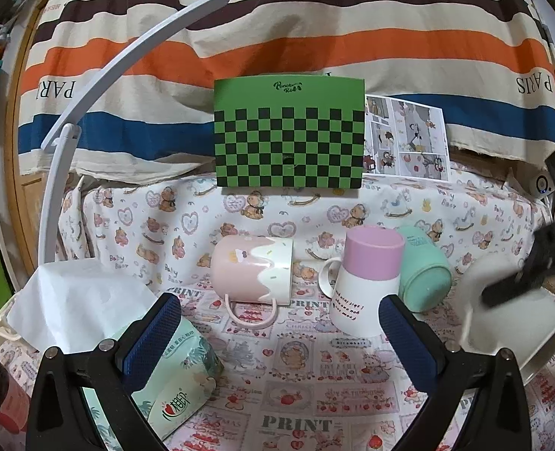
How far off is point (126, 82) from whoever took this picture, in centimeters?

Roughly 25.1 cm.

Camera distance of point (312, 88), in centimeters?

Roughly 22.5 cm.

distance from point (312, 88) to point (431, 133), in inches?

Roughly 11.6 in.

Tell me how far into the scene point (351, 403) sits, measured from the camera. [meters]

Roughly 0.146 m.

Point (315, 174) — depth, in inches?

Roughly 10.4 in.

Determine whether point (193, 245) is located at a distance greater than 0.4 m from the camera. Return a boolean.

False

